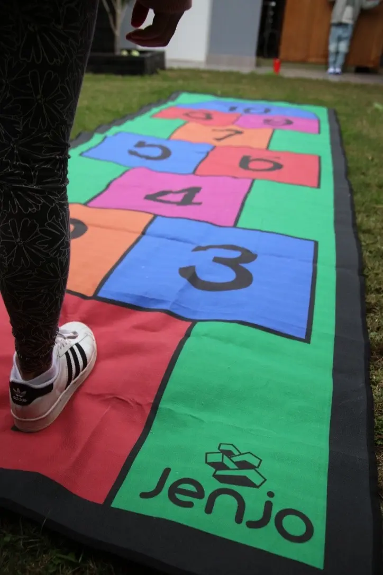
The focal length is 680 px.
Planning a pinch grasp on the white adidas sneaker: how wide is it? No need to be exact. Use a full sentence. Answer: Width-wise, the white adidas sneaker comes in at 12 cm.
What distance separates the white adidas sneaker from the camera? No need to be exact. Use a full sentence. Answer: The depth of the white adidas sneaker is 129 cm.
